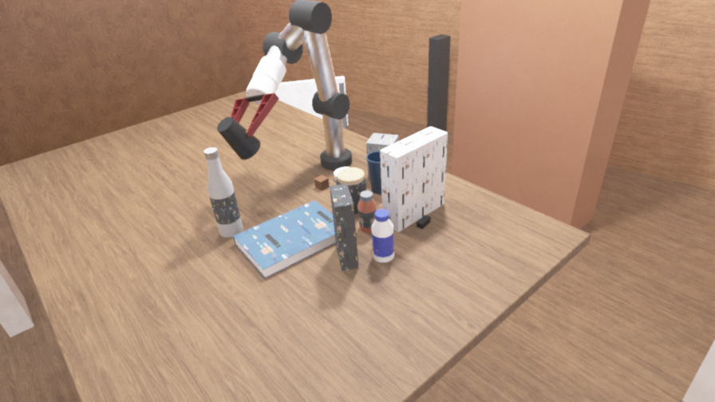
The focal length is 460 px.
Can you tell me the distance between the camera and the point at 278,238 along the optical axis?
110.5 cm

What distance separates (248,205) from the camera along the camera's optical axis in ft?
4.219

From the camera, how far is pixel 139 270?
3.534 feet

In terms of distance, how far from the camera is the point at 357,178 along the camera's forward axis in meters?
1.165

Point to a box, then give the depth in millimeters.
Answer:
[413, 176], 1093 millimeters

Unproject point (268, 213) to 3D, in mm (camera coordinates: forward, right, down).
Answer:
(1246, -241, 34)

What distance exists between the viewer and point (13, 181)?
149.5 cm

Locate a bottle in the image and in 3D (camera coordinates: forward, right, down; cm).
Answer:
(382, 237), at (100.8, 5.5, 8.0)

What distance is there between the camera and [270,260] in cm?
103.9

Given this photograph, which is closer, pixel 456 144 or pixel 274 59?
pixel 274 59

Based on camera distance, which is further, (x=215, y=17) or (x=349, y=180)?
(x=215, y=17)

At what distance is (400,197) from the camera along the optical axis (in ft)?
3.579

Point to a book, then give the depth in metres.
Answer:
(287, 238), 1.102 metres

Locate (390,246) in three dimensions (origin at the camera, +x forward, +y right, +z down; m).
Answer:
(1.031, 0.074, 0.103)

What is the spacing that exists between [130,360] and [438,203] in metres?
0.784

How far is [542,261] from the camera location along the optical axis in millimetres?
1019

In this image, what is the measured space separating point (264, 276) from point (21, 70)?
120.2 cm

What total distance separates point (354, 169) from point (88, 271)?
685 mm

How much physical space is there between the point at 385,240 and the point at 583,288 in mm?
1638

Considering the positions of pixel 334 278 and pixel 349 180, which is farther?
pixel 349 180
